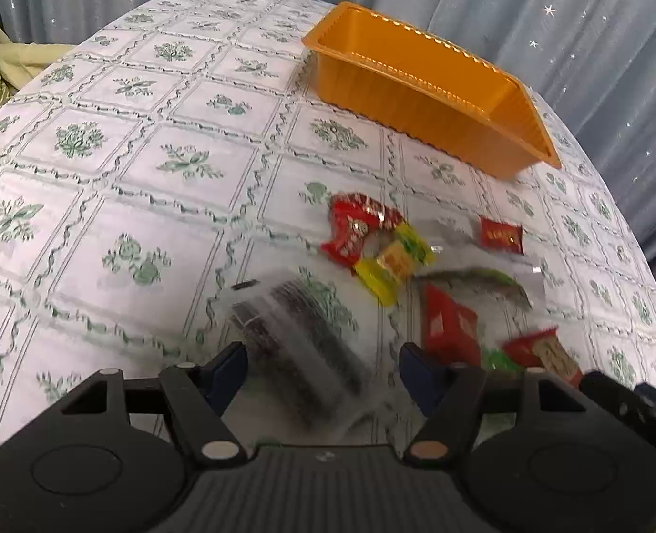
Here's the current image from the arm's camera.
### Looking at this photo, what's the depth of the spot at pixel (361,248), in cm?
20.9

